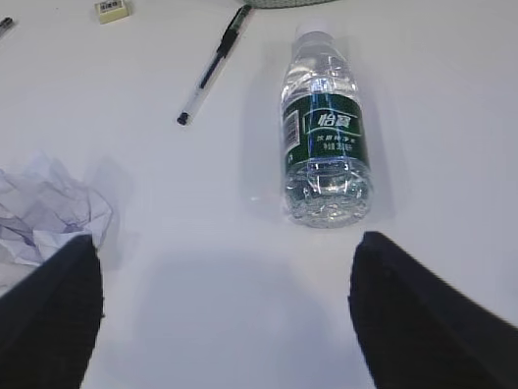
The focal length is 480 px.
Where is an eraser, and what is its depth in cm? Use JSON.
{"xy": [111, 9], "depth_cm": 50.6}
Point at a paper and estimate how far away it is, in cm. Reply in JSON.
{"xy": [5, 214], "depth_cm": 32.5}
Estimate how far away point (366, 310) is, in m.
0.109
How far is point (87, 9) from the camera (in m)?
0.529
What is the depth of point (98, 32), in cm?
50.7
